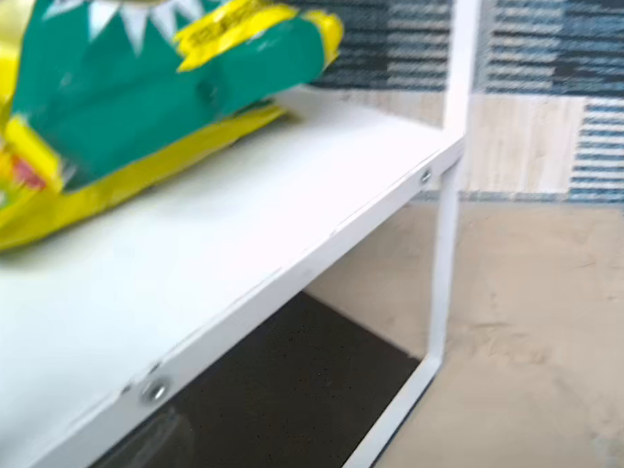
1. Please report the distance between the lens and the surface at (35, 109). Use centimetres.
Around 14.7 cm
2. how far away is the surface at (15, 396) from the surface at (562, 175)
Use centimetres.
Around 51.6 cm
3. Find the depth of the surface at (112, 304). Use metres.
Around 0.153 m
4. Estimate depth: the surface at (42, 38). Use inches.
Around 5.9 in
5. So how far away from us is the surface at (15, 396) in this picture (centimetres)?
Around 13.1 cm
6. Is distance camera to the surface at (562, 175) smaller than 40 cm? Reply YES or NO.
NO
